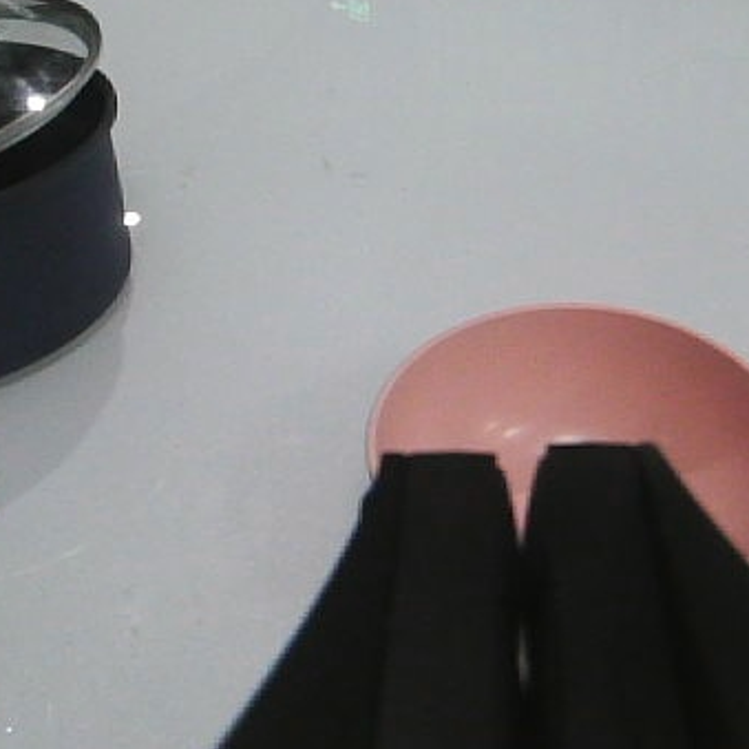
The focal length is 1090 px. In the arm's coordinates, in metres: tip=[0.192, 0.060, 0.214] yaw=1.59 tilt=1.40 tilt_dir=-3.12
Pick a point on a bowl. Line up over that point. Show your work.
Bowl: at (518, 381)
Going straight down, the gripper lands at: (522, 531)
Error right in the image ≈ 0.000 m
Error up in the image ≈ 0.230 m
Image right, in the arm's axes = (cos(yaw), sin(yaw)) = (cos(1.59), sin(1.59)) = (-0.019, 1.000)
Image up, in the arm's axes = (-sin(yaw), cos(yaw)) = (-1.000, -0.019)
Move = error right × image right + error up × image up = 0.000 × (-0.019, 1.000) + 0.230 × (-1.000, -0.019) = (-0.230, -0.004) m
Goal = tip + move = (0.192, 0.060) + (-0.230, -0.004) = (-0.038, 0.056) m
Distance to move = √((-0.230)² + (-0.004)²) = 0.230 m
Lined up before the move (within 0.02 m)? 0.230 ≥ 0.02, so no
